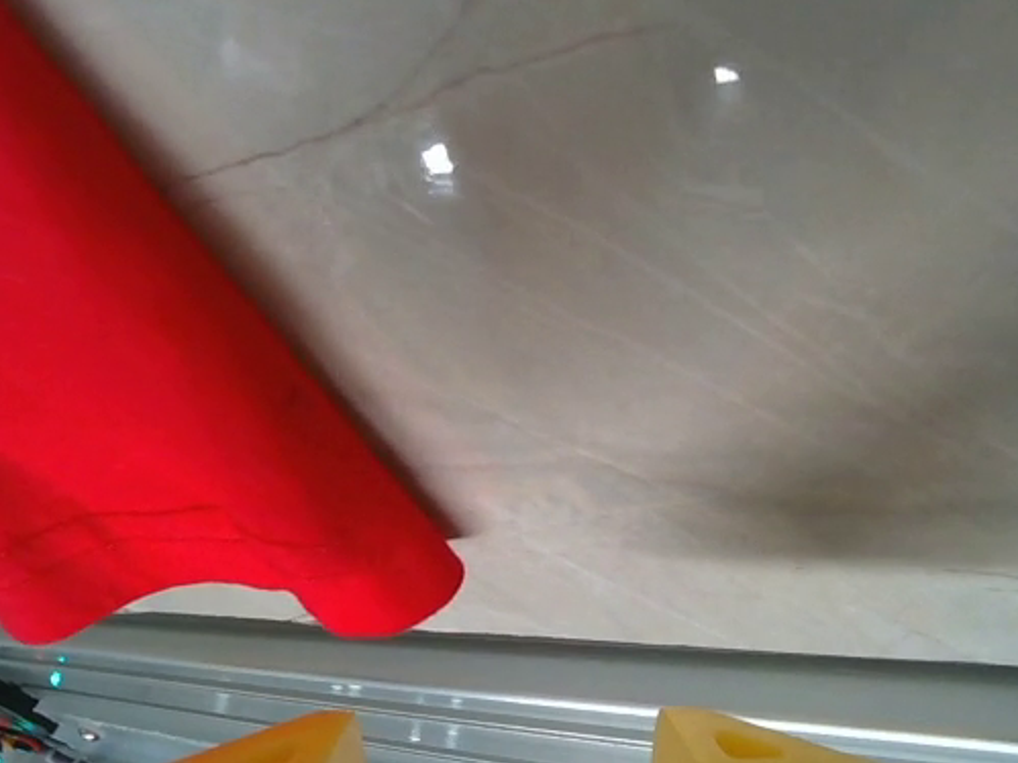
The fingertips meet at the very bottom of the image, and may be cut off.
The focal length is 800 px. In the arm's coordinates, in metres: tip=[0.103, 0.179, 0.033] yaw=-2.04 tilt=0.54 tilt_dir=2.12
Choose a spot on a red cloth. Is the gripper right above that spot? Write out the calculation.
Red cloth: at (86, 433)
Going straight down, the gripper lands at: (567, 545)
Error right in the image ≈ -0.070 m
Error up in the image ≈ 0.007 m
Image right, in the arm's axes = (cos(yaw), sin(yaw)) = (cos(-2.04), sin(-2.04)) = (-0.452, -0.892)
Image up, in the arm's axes = (-sin(yaw), cos(yaw)) = (0.892, -0.452)
Move = error right * image right + error up * image up = -0.070 * (-0.452, -0.892) + 0.007 * (0.892, -0.452) = (0.038, 0.059) m
New position = tip + move = (0.103, 0.179) + (0.038, 0.059) = (0.141, 0.238) m
Length of the move = sqrt(0.038^2 + 0.059^2) = 0.070 m
Lined up (within 0.02 m)? 0.070 >= 0.02, so no
